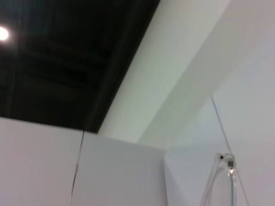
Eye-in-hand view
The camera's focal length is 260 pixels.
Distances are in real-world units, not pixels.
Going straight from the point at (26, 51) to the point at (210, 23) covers 1.92 m.
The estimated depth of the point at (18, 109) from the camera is 2.92 m.
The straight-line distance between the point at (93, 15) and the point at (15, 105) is 1.43 m.
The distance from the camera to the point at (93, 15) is 2.16 m.
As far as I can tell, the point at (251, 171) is 0.58 m from the camera.
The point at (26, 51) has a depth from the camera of 2.40 m.
